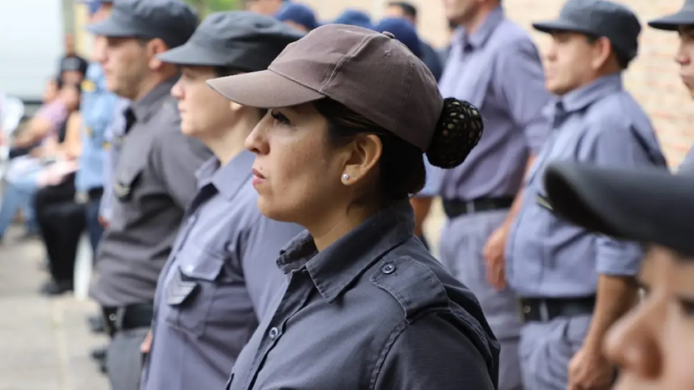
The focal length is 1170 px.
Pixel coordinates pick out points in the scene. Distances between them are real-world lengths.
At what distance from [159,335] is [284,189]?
1035mm

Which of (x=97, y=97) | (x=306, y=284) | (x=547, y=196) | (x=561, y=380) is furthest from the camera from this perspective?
(x=97, y=97)

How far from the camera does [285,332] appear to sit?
7.05ft

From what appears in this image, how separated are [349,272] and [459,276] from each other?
9.78ft

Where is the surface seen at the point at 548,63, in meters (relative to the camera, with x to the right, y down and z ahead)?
(0.77, -0.50, 4.45)

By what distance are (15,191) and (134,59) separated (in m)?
6.92

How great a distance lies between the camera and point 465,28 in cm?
552

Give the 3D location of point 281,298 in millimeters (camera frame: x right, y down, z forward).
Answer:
(-125, 198, 2217)

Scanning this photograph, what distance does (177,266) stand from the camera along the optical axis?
308cm

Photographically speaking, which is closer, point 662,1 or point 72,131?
point 662,1

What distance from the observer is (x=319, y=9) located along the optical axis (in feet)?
61.9

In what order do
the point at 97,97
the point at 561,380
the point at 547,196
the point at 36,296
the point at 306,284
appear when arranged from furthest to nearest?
the point at 36,296 > the point at 97,97 > the point at 561,380 > the point at 306,284 > the point at 547,196

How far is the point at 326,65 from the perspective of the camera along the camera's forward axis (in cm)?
210

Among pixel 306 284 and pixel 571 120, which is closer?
pixel 306 284

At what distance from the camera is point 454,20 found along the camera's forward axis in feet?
18.2

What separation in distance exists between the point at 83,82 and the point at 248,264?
6695 mm

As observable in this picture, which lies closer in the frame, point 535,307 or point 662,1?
point 535,307

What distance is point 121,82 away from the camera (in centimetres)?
472

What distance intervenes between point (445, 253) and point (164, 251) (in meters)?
1.59

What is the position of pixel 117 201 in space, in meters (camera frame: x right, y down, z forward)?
(-0.83, 0.02, 4.19)

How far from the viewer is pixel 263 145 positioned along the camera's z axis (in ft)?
7.40

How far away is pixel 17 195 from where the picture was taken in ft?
36.9

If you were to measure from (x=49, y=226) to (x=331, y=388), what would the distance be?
302 inches
